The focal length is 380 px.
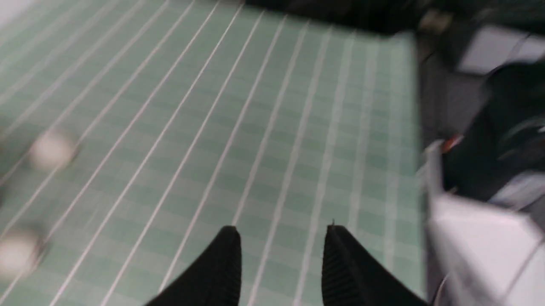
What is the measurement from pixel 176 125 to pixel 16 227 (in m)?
0.203

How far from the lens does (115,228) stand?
0.386 meters

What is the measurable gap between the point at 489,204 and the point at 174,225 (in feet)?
1.179

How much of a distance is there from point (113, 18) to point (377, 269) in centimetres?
66.9

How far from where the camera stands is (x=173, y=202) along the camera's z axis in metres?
0.413

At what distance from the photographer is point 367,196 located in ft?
1.491

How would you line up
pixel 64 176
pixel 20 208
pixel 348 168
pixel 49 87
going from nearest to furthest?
pixel 20 208 → pixel 64 176 → pixel 348 168 → pixel 49 87

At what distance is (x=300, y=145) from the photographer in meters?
0.494

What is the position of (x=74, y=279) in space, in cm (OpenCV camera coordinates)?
(-17.9, 11.0, 34.8)

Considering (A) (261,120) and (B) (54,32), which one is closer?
(A) (261,120)

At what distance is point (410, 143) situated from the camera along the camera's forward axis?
520 mm

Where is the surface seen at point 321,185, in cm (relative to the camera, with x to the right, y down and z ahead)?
(5.6, 3.3, 45.6)

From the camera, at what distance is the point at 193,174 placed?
1.452 ft

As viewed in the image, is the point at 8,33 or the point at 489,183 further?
the point at 8,33

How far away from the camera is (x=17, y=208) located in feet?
1.271

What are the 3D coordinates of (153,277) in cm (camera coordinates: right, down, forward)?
(-11.1, 11.1, 35.8)

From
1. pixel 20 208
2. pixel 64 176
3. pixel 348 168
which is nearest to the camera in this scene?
pixel 20 208

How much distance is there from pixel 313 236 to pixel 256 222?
6.3 cm

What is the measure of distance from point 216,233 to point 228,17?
422 millimetres

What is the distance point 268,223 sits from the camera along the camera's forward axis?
0.412 meters

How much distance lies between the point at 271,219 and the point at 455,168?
0.717 ft

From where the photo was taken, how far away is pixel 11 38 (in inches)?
22.52

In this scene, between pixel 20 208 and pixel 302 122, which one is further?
pixel 302 122
